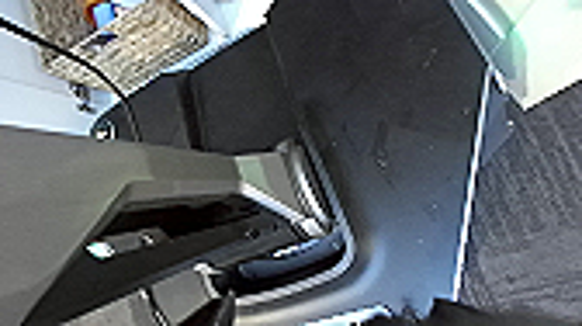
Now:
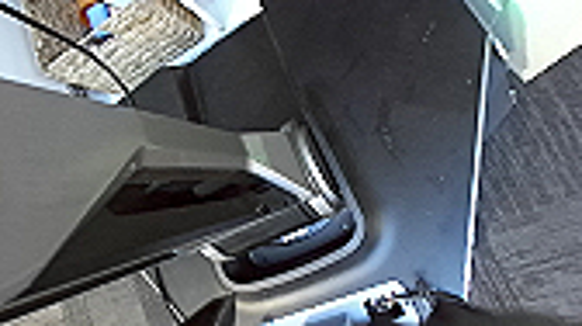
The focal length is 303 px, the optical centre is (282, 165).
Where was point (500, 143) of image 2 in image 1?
[497, 168]
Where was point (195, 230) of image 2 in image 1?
[183, 261]
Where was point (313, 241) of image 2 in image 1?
[303, 257]
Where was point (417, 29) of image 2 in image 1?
[419, 54]
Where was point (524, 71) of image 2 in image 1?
[524, 98]
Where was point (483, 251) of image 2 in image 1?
[472, 275]
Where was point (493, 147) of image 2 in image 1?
[489, 171]
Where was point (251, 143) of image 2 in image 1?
[244, 166]
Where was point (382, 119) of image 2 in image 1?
[379, 143]
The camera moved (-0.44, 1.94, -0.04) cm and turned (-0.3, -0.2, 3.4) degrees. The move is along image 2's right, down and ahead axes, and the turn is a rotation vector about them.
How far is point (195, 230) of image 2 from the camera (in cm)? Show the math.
In image 1: (183, 261)
Lens distortion: small
Without the rotation = (183, 261) rotated by (0.3, 0.2, -3.4) degrees = (190, 265)
Disparity in y = 265 - 230 = 35 px
Pixels from centre = 265 - 165 = 100 px
Depth = (focal length * move down - pixels from centre * move ahead) / disparity = (303 * 1.94 - 100 * (-0.04)) / 35 = (587.82 - (-4)) / 35 = 591.82 / 35 = 16.9 cm
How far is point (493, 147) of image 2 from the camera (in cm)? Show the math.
In image 1: (489, 171)
Lens distortion: small
Without the rotation = (489, 171) rotated by (0.3, 0.2, -3.4) degrees = (491, 157)
Disparity in y = 157 - 147 = 10 px
Pixels from centre = 157 - 165 = -8 px
Depth = (focal length * move down - pixels from centre * move ahead) / disparity = (303 * 1.94 - (-8) * (-0.04)) / 10 = (587.82 - 0.32) / 10 = 587.5 / 10 = 58.8 cm
